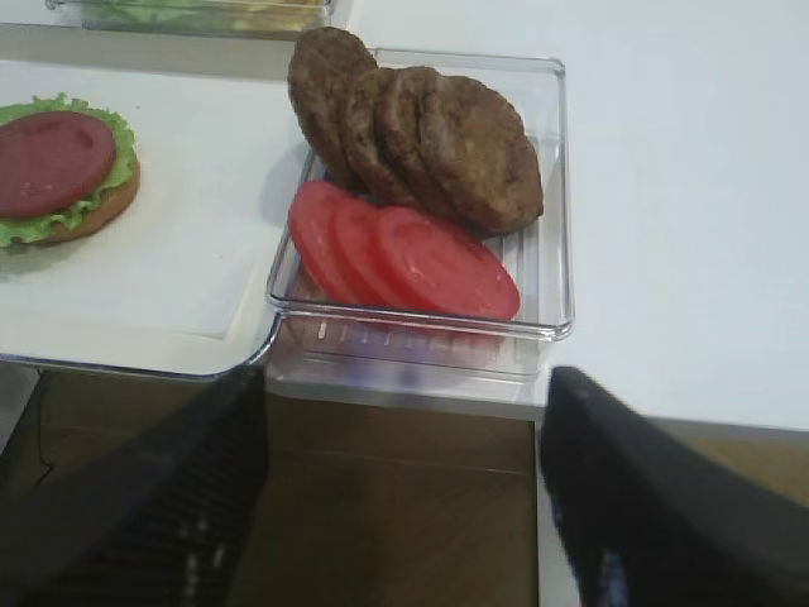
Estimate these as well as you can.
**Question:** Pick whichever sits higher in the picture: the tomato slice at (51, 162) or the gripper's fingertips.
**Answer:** In the picture, the tomato slice at (51, 162) appears higher than the gripper's fingertips.

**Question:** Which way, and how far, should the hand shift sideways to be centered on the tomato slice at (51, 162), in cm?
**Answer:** That's 19.1 cm to the left.

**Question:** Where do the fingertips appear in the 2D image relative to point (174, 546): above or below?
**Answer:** The fingertips appear above point (174, 546) in the 2D image.

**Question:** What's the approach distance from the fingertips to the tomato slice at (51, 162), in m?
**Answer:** That'd be 0.233 m.

